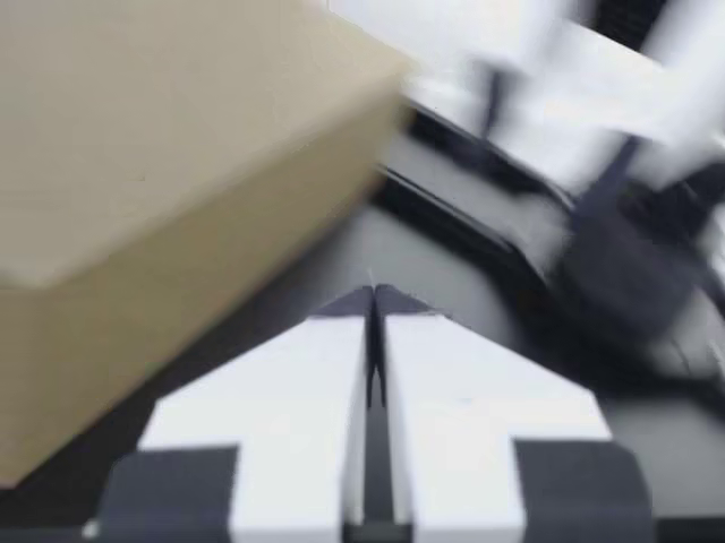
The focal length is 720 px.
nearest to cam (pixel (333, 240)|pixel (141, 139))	pixel (141, 139)
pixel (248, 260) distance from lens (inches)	17.5
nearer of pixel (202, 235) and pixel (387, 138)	pixel (202, 235)
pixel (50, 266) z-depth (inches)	10.4
